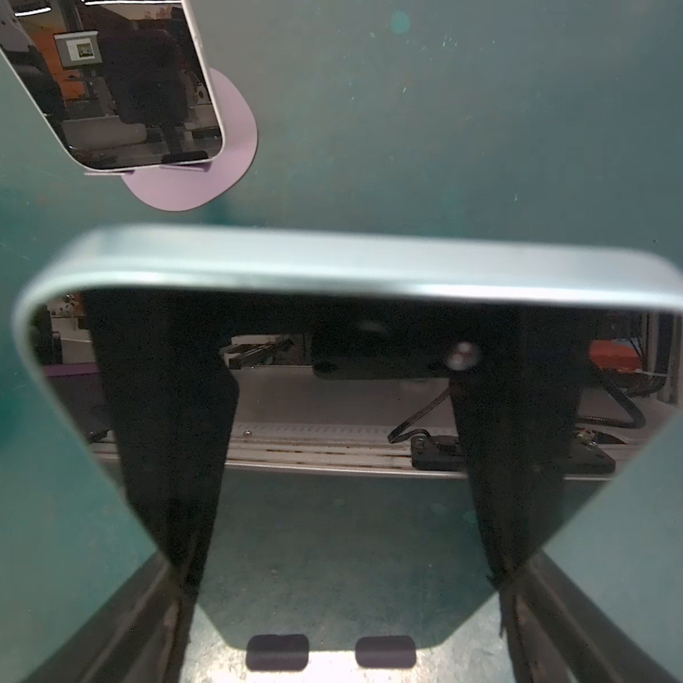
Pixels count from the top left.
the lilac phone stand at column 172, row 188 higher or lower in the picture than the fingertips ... Higher.
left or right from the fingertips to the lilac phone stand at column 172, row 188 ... Left.
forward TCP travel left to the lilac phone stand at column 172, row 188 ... 16.9 cm.
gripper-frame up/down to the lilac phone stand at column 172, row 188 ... 5.6 cm up.
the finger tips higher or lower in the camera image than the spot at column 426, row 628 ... Higher.
